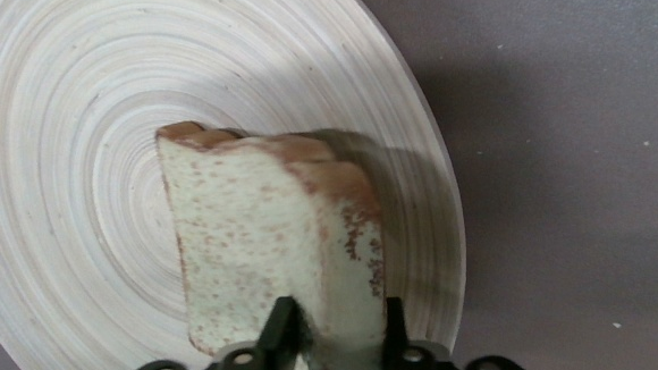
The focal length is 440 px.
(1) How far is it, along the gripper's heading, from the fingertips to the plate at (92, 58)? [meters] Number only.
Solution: 0.064
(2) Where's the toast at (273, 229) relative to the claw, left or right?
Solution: left
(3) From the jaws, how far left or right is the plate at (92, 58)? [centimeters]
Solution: left 12.3
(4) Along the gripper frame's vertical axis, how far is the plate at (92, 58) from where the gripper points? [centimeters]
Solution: up 10.4
